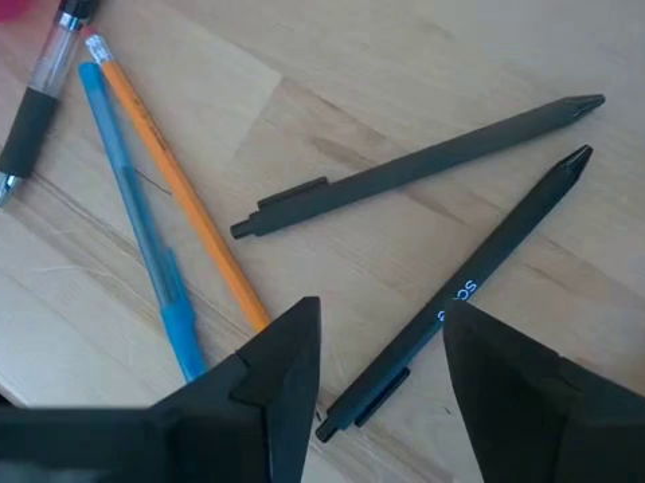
[request] To centre the orange pencil at x=180, y=201 in the shot, which way should the camera pan, left or right?
[reply] left
[request] Sweeping the black grip at x=39, y=114 farther from the blue pen at x=139, y=213: fingers go on which side of the black grip at x=39, y=114, left or right, in the camera view?
[reply] right
[request] If motion from the black grip at x=39, y=114's position to the orange pencil at x=180, y=201's position continued one more equal step, would it end up to the right or left of the orange pencil at x=180, y=201?
[reply] right
[request] When a scanner sweeps this picture from top to bottom, does it reach the black grip at x=39, y=114 earlier than the blue pen at x=139, y=213?
[reply] yes
